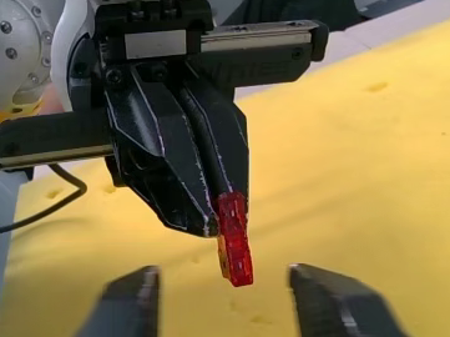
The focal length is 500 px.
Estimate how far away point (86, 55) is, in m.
0.158
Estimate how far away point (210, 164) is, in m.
0.111
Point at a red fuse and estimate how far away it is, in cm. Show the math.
Location: (233, 222)
Edges: (228, 192), (238, 285)
Size in the image = √((238 - 228)² + (285 - 192)²) = 94 px
Actual size ≈ 1.9 cm
Distance from the camera = focal length × actual size / size in the image = 500 × 1.9 / 94 = 10.1 cm
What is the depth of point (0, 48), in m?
0.226
